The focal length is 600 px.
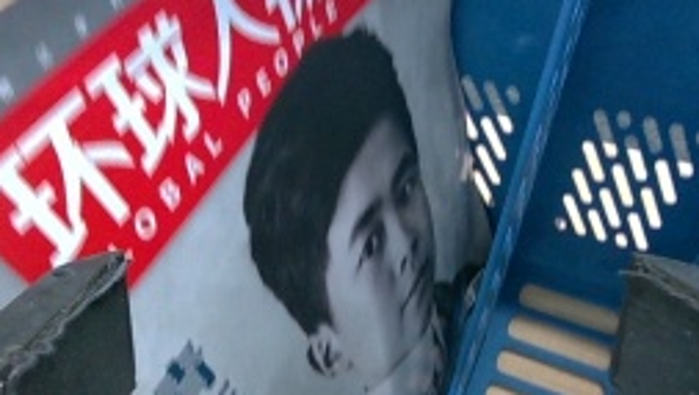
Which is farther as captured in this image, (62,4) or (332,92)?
(332,92)

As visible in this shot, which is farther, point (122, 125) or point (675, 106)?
point (675, 106)

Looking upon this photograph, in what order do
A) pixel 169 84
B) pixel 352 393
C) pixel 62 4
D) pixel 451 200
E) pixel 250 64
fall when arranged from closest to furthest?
pixel 62 4 → pixel 169 84 → pixel 250 64 → pixel 352 393 → pixel 451 200

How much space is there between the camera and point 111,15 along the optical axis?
0.132 metres

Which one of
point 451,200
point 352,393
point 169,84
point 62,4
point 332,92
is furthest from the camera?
point 451,200

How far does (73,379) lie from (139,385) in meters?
0.078

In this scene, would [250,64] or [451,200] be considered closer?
[250,64]

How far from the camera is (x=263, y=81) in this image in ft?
0.573

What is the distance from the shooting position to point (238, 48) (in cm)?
16.5

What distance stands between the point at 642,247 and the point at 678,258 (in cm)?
1.8

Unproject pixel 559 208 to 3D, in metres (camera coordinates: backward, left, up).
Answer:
(-0.330, -0.113, -0.006)

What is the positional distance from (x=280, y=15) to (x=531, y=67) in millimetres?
143

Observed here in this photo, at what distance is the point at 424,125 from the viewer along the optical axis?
0.868ft

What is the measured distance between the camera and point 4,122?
11.5 centimetres

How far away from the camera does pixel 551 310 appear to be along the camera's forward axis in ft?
1.188

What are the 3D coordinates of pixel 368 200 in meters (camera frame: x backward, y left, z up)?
(-0.229, -0.007, -0.001)

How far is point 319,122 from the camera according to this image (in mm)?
200

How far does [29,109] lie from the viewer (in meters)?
0.118

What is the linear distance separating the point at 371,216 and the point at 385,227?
1.1 centimetres

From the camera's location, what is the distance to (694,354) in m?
0.078

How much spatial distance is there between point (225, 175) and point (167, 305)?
0.127 feet

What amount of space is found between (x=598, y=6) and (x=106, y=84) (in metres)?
0.195

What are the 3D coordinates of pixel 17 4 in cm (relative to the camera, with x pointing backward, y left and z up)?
(-11.5, 6.4, 3.7)
